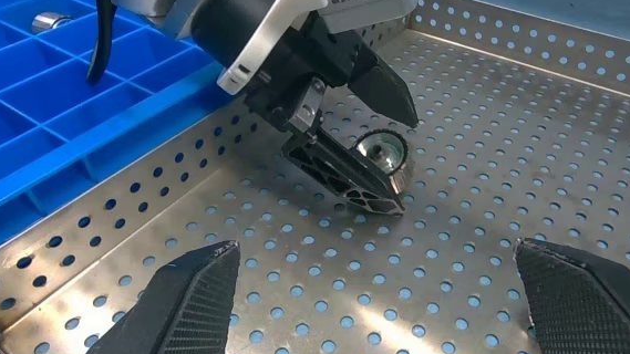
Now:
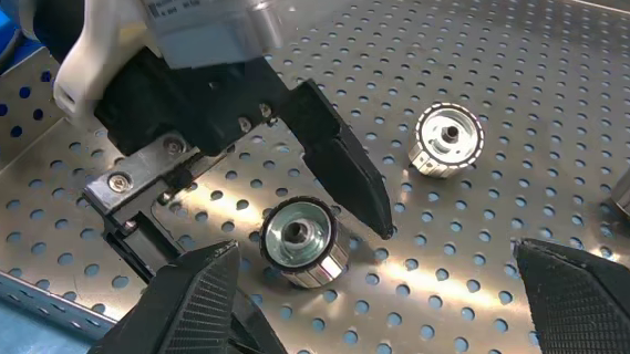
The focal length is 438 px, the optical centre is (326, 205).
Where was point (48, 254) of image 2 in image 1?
hidden
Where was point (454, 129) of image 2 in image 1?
hidden
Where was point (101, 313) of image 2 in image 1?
out of view
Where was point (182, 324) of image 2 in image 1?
on the gripper
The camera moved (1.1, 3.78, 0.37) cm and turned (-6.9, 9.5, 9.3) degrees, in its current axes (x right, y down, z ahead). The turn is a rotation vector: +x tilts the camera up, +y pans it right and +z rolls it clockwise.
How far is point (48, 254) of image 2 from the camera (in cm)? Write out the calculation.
In image 1: hidden, so can't triangulate
Depth ≈ 24.2 cm
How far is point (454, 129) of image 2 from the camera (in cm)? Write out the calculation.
In image 1: hidden, so can't triangulate
Depth ≈ 26.7 cm
